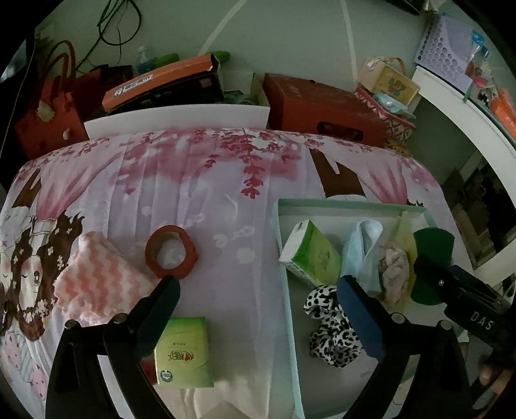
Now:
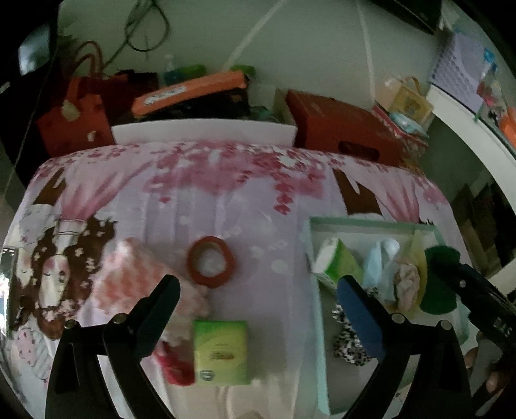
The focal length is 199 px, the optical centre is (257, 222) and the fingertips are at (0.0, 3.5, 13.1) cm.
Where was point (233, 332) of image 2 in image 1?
[192, 329]
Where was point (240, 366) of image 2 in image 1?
[201, 367]
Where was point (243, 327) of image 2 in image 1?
[202, 324]
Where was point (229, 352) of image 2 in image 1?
[188, 352]
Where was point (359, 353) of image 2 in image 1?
[339, 352]
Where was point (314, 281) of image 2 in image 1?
[283, 271]
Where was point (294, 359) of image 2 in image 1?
[264, 359]
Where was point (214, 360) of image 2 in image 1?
[172, 360]
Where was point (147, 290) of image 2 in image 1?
[104, 286]
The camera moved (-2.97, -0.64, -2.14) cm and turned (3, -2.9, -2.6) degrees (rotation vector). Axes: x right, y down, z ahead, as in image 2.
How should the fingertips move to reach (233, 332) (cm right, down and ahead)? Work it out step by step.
Match in image 1: (192, 329)
Lens distortion: too large to triangulate
Depth by eye ≈ 15.6 cm
Right of the camera ≈ -2.0 cm
Down from the camera ≈ 9.8 cm
From the fingertips = (right, down, depth) - fingertips = (-2.0, 9.8, 15.6) - (0.0, 3.5, 13.1) = (-2.0, 6.3, 2.5) cm
Between the fingers? no
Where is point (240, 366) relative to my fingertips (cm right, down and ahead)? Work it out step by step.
Match in image 1: (201, 367)
Lens distortion: too large to triangulate
Depth by eye ≈ 13.8 cm
Right of the camera ≈ -1.4 cm
Down from the camera ≈ 12.5 cm
From the fingertips = (right, down, depth) - fingertips = (-1.4, 12.5, 13.8) - (0.0, 3.5, 13.1) = (-1.4, 9.0, 0.7) cm
Between the fingers? no
